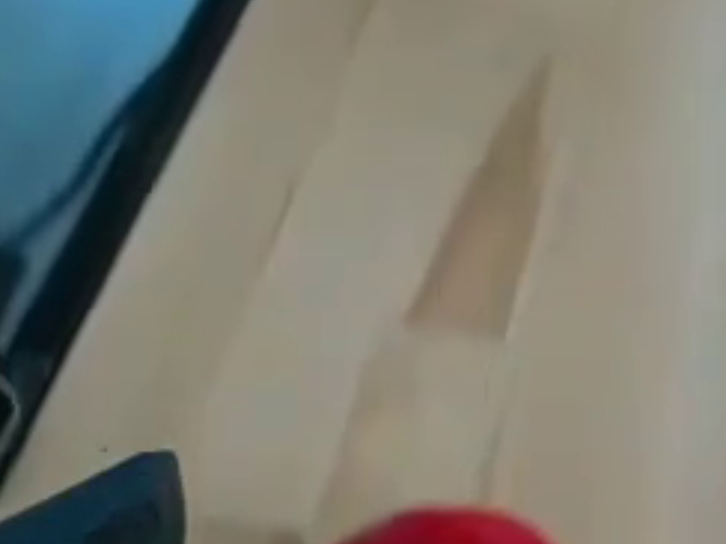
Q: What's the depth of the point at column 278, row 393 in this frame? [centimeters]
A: It's roughly 28.3 centimeters from the lens.
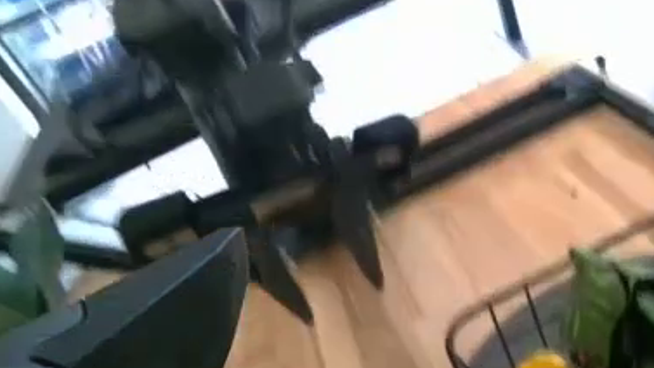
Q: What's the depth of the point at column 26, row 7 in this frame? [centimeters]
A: It's roughly 326.4 centimeters from the lens.
